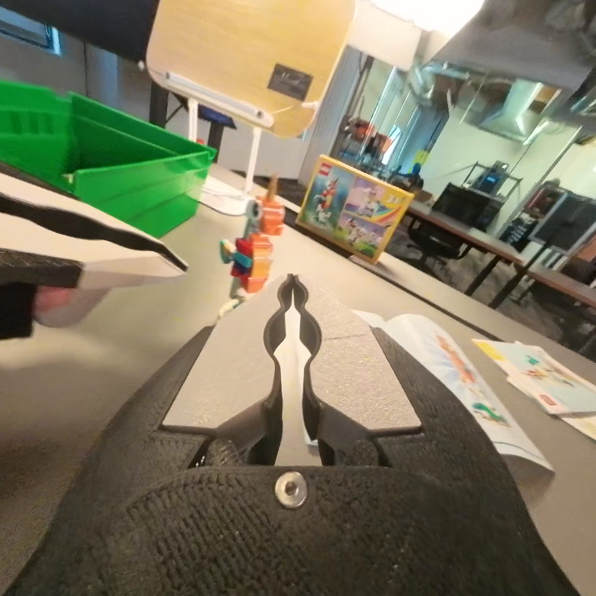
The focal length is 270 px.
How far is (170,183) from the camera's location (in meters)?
0.30

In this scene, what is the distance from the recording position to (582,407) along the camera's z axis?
354mm

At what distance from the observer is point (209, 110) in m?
1.45

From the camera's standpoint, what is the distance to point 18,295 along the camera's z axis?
11.5 cm

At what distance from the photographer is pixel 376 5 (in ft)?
1.88

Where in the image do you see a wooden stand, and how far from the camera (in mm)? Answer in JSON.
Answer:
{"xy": [247, 45], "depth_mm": 459}

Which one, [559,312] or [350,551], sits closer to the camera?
[350,551]

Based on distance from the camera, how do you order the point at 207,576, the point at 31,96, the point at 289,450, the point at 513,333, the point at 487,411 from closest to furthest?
the point at 207,576
the point at 289,450
the point at 487,411
the point at 31,96
the point at 513,333

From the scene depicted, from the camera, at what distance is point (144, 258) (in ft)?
0.50

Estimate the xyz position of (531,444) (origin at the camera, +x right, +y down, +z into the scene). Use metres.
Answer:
(0.226, 0.142, 0.267)

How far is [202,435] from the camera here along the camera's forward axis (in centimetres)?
6.3

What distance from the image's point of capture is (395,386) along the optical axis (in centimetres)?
7.5

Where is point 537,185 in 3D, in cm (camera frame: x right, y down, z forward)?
(410.6, -193.3, 477.4)

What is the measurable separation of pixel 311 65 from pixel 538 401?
0.58 meters

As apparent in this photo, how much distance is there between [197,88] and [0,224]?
0.49 m

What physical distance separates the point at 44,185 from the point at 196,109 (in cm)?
49.7

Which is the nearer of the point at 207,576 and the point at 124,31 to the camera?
the point at 207,576

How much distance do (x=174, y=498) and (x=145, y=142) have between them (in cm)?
48.3
